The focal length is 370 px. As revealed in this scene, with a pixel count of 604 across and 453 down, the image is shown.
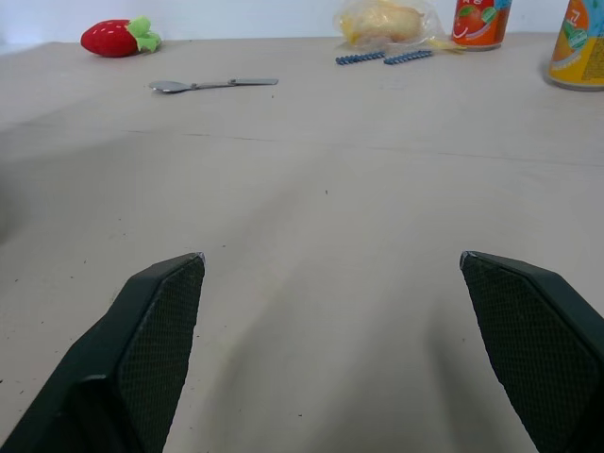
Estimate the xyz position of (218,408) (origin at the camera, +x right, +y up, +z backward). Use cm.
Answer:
(-2.7, -6.2, -12.8)

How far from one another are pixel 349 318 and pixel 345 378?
2.7 cm

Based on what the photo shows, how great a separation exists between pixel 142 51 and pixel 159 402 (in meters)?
0.690

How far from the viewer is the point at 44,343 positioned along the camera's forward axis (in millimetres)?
159

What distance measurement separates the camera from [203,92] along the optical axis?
1.374ft

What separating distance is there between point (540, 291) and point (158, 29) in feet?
2.594

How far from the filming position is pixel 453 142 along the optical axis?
27.5cm

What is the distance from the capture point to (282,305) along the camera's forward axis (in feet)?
0.533

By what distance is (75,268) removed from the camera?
7.72 inches

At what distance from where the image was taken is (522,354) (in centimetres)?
7.5

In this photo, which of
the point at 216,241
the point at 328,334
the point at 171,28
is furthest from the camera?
the point at 171,28

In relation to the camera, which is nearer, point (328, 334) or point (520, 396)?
point (520, 396)

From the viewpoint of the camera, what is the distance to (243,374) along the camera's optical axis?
5.40 inches

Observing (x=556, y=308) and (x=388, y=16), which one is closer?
(x=556, y=308)

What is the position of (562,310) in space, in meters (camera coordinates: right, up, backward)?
(0.048, -0.015, -0.066)

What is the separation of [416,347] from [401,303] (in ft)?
0.071

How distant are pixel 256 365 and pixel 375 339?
0.152 ft

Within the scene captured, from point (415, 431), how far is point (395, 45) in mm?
497

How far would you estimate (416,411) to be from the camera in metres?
0.120

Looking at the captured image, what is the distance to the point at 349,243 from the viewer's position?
0.191 metres

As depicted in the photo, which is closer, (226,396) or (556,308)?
(556,308)

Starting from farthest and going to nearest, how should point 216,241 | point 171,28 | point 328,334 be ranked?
1. point 171,28
2. point 216,241
3. point 328,334

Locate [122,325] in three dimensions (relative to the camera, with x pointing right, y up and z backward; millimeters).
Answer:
(-30, -17, -63)
